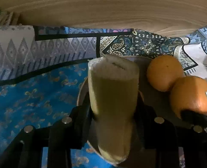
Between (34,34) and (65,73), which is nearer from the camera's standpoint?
(34,34)

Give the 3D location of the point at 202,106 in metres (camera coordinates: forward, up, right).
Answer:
(0.125, -0.033, 0.117)

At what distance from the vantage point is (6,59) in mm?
110

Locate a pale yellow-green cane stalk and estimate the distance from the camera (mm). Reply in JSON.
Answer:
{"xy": [113, 101], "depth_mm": 80}

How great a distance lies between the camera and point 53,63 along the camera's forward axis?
0.614 feet

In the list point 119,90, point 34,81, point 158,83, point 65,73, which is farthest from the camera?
point 65,73

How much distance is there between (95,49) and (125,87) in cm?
17.3

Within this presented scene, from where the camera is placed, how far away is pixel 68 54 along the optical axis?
21.1cm

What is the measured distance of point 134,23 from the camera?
241 millimetres

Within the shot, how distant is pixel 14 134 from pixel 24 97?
0.211 ft

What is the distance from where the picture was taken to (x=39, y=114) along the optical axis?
0.18m

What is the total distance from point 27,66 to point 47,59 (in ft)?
0.12

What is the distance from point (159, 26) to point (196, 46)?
0.16m

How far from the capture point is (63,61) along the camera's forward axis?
0.21 metres

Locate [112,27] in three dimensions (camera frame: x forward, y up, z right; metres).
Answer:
(0.233, 0.107, 0.016)

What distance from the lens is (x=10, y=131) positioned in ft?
0.50

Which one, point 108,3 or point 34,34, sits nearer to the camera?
point 34,34

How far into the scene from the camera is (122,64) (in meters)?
0.09
